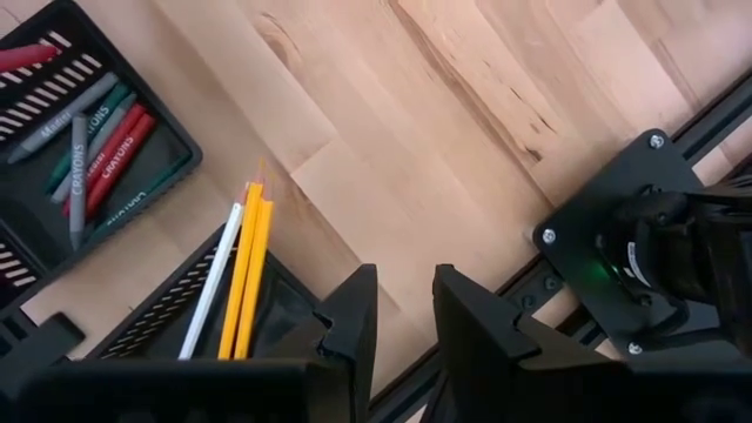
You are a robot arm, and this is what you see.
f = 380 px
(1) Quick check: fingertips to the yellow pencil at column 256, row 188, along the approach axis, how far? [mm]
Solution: 95 mm.
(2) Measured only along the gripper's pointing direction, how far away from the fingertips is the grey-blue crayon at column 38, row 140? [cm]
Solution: 15.0 cm.
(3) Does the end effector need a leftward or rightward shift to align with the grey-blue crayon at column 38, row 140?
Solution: Left.
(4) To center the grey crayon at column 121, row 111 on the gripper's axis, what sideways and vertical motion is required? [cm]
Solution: Left by 18.0 cm; up by 3.1 cm.
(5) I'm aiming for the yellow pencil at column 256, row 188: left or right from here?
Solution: Left.
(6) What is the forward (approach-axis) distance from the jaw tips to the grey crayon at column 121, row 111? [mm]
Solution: 166 mm.
